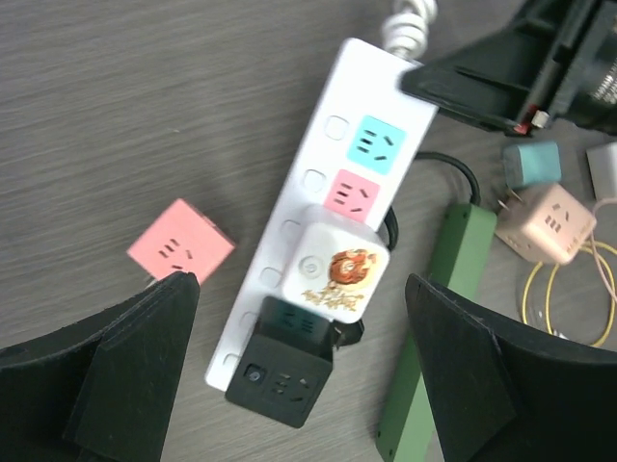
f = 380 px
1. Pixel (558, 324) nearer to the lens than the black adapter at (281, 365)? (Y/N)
N.
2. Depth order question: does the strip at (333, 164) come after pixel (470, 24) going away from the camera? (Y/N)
N.
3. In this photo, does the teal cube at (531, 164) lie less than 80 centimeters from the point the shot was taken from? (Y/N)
Y.
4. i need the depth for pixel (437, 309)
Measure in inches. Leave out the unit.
4.5
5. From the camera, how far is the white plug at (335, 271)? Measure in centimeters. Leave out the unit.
22.5
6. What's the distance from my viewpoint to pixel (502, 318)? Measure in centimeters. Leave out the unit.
9.5
